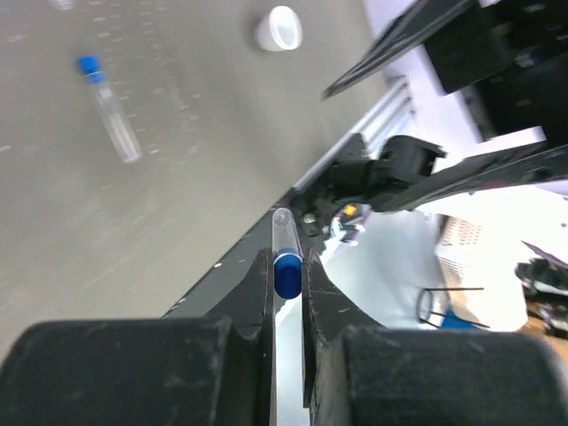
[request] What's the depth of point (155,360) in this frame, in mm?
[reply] around 32 millimetres
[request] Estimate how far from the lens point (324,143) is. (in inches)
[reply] around 20.1 inches
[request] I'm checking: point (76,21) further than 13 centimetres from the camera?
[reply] yes
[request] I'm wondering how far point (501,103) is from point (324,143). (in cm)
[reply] around 31.9 centimetres
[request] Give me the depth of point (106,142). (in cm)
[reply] around 29.3 centimetres
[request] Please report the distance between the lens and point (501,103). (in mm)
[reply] around 204 millimetres
